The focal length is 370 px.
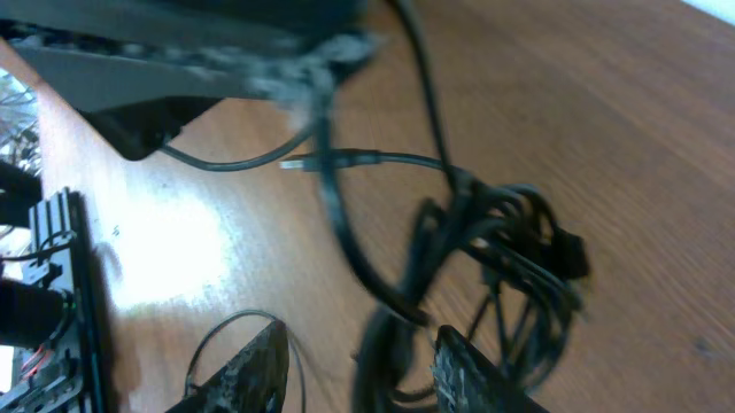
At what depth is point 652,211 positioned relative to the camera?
319mm

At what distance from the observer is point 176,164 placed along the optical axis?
0.511 metres

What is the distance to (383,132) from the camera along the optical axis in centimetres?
43.5

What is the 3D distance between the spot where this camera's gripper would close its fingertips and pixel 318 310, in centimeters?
28.0

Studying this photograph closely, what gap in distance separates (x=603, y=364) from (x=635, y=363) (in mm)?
22

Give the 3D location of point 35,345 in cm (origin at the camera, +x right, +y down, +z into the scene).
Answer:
(-34.3, 14.6, 38.5)

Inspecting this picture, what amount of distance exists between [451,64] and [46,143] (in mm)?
666

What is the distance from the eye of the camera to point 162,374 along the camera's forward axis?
1.248ft

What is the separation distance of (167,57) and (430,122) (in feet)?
1.260

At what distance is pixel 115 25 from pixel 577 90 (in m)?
0.434

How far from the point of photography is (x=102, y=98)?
8.3 centimetres

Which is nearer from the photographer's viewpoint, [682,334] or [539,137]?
[682,334]

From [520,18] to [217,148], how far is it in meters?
0.422

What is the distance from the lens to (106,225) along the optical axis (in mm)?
498

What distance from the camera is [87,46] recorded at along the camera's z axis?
0.233 ft

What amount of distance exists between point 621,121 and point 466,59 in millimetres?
182

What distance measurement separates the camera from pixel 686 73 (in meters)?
0.366

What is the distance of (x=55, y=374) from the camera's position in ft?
1.212

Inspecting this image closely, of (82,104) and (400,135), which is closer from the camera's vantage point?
(82,104)

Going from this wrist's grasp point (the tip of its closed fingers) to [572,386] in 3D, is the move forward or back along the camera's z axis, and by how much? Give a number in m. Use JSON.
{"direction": "forward", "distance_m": 0.186}

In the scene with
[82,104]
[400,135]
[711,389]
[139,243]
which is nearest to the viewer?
[82,104]

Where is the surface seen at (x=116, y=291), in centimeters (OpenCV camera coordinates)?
(-29.7, 10.3, 44.3)

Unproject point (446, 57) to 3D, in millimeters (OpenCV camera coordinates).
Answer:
(101, -183, 460)

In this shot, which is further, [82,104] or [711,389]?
[711,389]

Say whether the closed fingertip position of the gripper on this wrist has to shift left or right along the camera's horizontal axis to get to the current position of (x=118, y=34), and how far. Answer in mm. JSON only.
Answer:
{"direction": "left", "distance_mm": 41}

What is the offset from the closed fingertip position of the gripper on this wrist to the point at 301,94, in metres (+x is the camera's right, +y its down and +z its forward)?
(-0.009, -0.052, -0.038)

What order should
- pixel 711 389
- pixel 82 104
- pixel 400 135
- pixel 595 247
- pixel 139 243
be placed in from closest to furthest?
pixel 82 104 < pixel 711 389 < pixel 595 247 < pixel 400 135 < pixel 139 243
